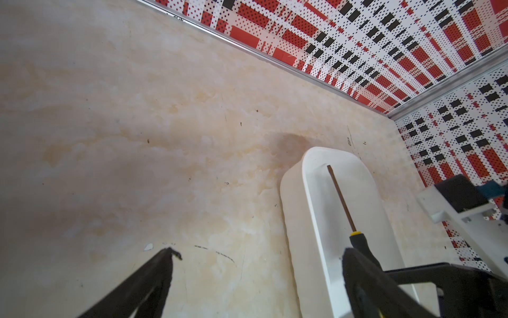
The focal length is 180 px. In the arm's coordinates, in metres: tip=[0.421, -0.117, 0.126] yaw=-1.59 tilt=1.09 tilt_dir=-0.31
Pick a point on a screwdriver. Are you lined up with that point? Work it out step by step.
Screwdriver: pixel (357, 237)
Going straight down, the gripper lands at: (200, 265)
Error right in the image ≈ 0.179 m
Error up in the image ≈ 0.028 m
Image right, in the arm's axes = (cos(yaw), sin(yaw)) = (cos(-1.59), sin(-1.59)) = (-0.019, -1.000)
Image up, in the arm's axes = (-sin(yaw), cos(yaw)) = (1.000, -0.019)
Move = error right × image right + error up × image up = 0.179 × (-0.019, -1.000) + 0.028 × (1.000, -0.019) = (0.025, -0.180) m
New position = tip + move = (0.421, -0.117) + (0.025, -0.180) = (0.446, -0.297) m
Distance to move = √(0.025² + (-0.180)²) = 0.182 m
Lined up (within 0.02 m)? 0.182 ≥ 0.02, so no
